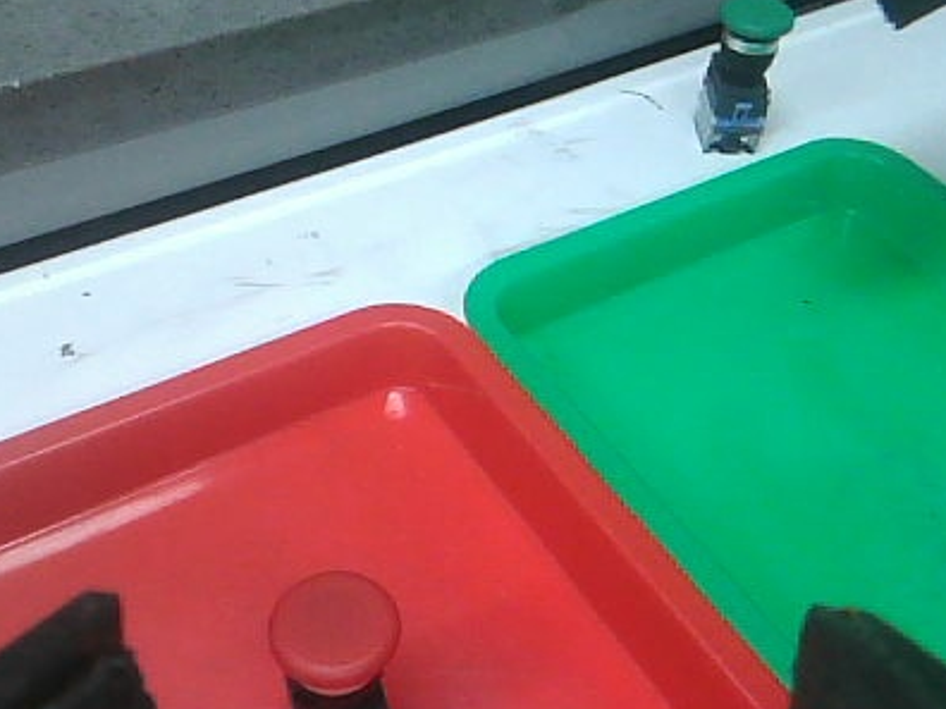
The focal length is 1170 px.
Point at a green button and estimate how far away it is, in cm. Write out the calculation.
Position in the image: (756, 15)
Endpoints: (722, 17), (794, 17)
Span in the image = 794 - 722 = 72 px
True span ≈ 3.7 cm
Distance = focal length × true span / span in the image = 1170 × 3.7 / 72 = 60.1 cm
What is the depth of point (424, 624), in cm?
42.1
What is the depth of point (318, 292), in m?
0.542
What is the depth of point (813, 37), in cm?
72.9
